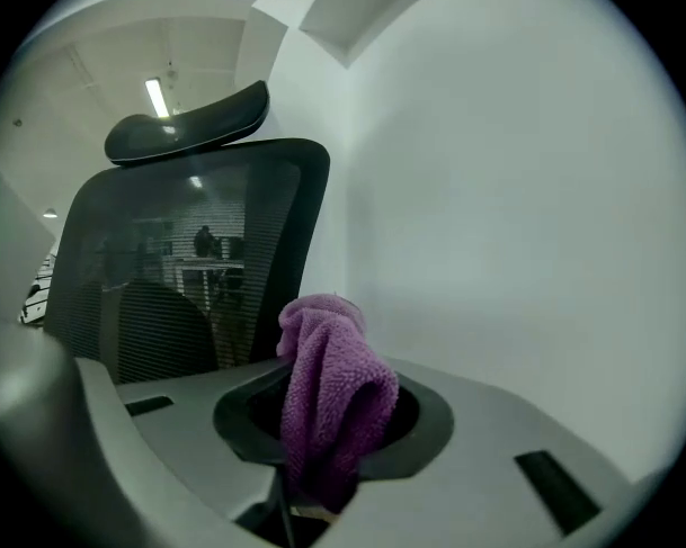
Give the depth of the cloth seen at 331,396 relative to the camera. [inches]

2.4 in

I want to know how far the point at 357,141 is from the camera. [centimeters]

30.4 cm

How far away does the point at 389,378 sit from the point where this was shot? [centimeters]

6.4 cm

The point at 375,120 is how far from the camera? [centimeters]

25.6 cm

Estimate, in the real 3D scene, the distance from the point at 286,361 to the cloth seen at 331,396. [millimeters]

32 mm

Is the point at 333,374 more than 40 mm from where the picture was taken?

yes

